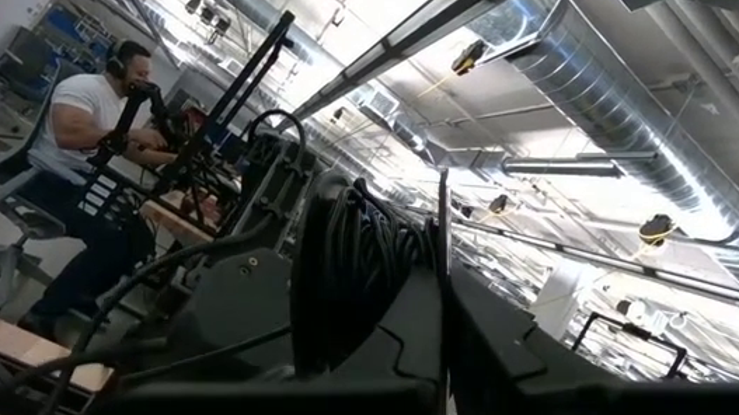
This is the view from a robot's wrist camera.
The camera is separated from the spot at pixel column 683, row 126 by 9.6 feet.
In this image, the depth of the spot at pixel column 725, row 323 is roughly 13.7 feet.
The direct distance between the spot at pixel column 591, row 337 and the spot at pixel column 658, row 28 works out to 8.2 feet.
